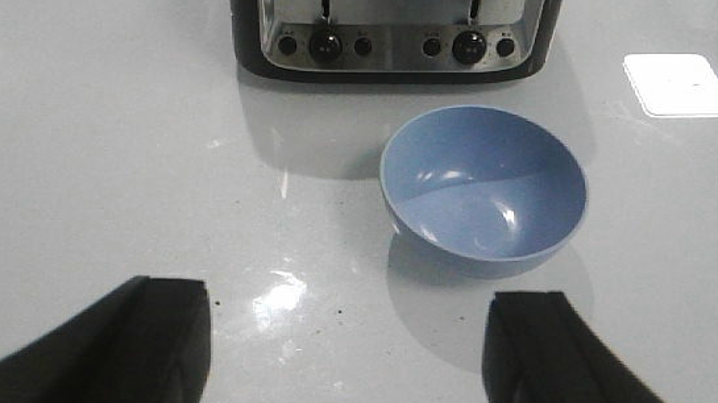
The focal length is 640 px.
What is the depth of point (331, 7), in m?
0.492
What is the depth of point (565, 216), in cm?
41.6
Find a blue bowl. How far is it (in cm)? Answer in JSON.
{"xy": [484, 190], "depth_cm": 47.4}
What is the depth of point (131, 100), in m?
0.532
